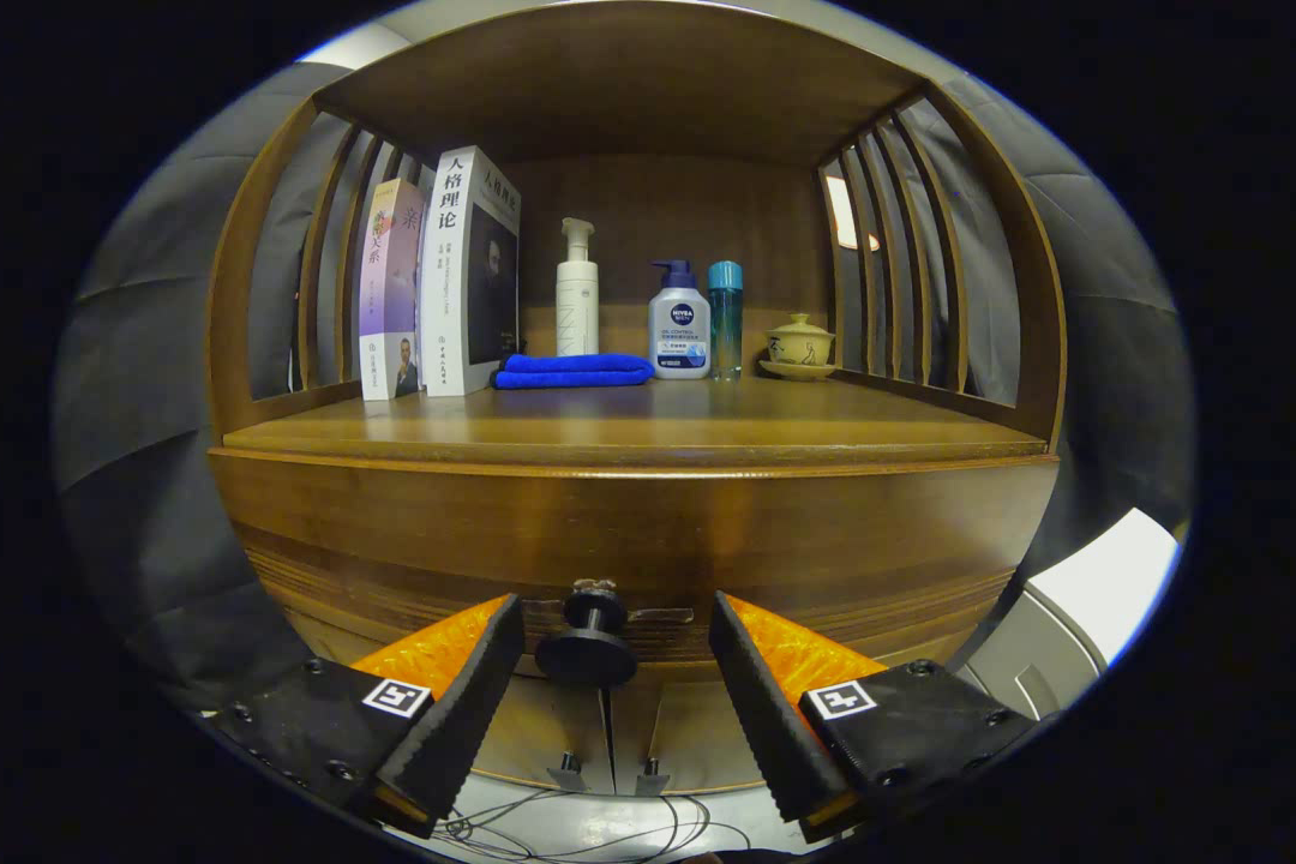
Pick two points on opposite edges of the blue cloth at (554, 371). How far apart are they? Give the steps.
Actual size: about 13.1 cm
Edge pixels: (498, 371), (653, 371)
Apparent size = 653 - 498 = 155 px
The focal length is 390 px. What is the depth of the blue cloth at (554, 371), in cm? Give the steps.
Depth = focal length * actual size / apparent size = 390 * 13.1 / 155 = 33.0 cm
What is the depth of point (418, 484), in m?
0.145
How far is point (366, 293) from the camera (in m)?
0.251
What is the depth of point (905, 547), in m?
0.146
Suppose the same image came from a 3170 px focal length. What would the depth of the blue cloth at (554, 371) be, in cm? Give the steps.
Depth = focal length * actual size / apparent size = 3170 * 13.1 / 155 = 267.9 cm
